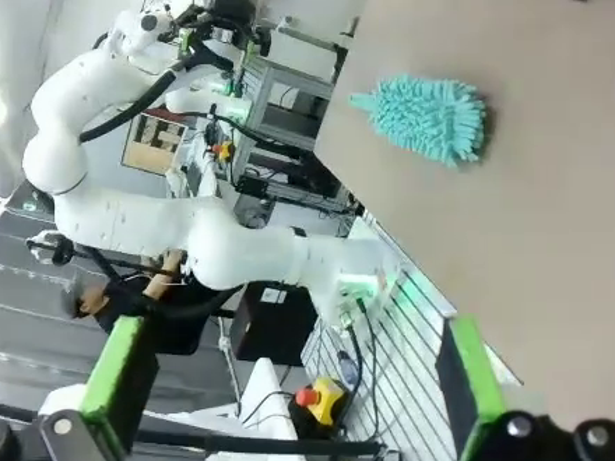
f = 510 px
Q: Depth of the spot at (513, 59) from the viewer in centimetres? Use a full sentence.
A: The photo places the spot at (513, 59) at a depth of 57.7 cm.
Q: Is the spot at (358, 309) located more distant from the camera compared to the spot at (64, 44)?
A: No.
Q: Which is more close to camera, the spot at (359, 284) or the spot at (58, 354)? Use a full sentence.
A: Comparing how far the spot at (359, 284) and the spot at (58, 354) are from the camera, the nearer is the spot at (359, 284).
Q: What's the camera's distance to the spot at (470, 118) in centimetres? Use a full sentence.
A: The spot at (470, 118) is at a depth of 58.1 cm.
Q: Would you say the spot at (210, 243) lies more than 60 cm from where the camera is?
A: Yes.
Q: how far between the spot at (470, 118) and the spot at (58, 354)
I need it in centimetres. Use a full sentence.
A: The estimated distance from the spot at (58, 354) to the spot at (470, 118) is 382.8 cm.
